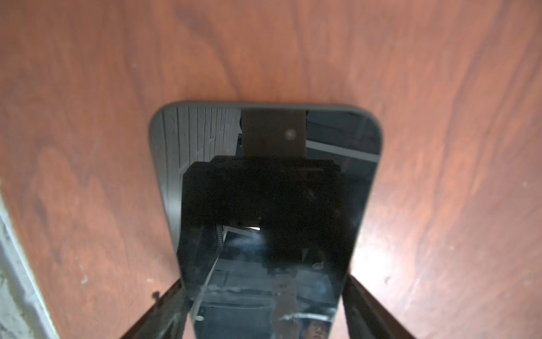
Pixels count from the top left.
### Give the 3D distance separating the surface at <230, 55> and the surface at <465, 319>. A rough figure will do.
Roughly 175 mm

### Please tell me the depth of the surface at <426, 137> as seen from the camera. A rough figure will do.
Roughly 68 mm

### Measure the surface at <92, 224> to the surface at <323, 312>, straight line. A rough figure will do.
Roughly 109 mm

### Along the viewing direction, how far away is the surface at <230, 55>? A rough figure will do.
Roughly 58 mm

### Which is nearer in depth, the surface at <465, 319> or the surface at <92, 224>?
The surface at <92, 224>

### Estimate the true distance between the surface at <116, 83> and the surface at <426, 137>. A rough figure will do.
Roughly 107 mm

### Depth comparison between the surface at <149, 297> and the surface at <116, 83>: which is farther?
The surface at <149, 297>

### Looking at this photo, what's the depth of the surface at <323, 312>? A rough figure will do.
Roughly 84 mm

